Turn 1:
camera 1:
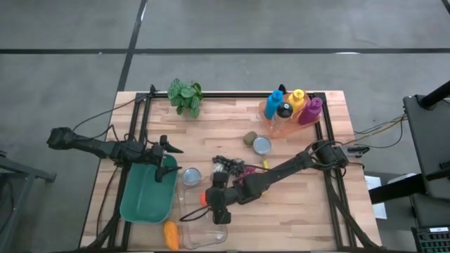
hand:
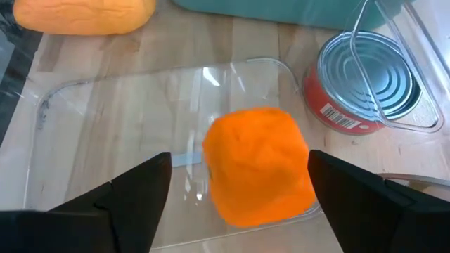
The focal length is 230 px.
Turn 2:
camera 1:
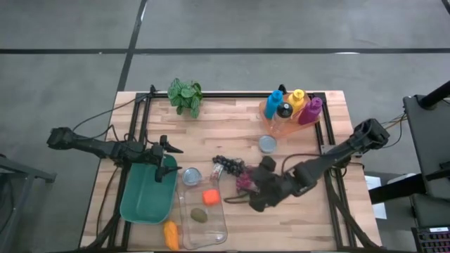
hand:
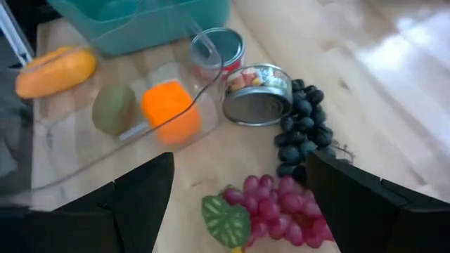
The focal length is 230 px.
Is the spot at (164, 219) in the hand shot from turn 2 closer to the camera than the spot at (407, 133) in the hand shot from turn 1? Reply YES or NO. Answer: NO
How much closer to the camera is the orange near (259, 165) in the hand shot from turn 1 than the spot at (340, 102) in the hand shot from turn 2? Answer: 0.187 m
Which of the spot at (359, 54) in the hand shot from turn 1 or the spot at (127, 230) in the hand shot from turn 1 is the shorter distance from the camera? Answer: the spot at (127, 230) in the hand shot from turn 1
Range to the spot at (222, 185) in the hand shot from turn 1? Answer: roughly 0.134 m
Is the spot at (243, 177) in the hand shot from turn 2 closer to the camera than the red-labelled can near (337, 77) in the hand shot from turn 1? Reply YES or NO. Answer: NO
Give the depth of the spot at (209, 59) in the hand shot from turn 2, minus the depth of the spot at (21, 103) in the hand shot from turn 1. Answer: 0.147 m
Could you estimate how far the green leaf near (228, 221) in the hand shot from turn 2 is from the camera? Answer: roughly 0.210 m
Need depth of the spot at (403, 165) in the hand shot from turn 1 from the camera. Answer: roughly 0.190 m
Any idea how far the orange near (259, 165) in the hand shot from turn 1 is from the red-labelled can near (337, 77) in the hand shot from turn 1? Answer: roughly 0.116 m
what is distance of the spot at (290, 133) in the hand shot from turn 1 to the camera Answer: roughly 0.135 m
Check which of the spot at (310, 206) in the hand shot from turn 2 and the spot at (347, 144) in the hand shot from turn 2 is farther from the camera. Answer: the spot at (347, 144) in the hand shot from turn 2
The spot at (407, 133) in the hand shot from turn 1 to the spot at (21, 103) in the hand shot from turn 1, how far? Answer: roughly 0.338 m
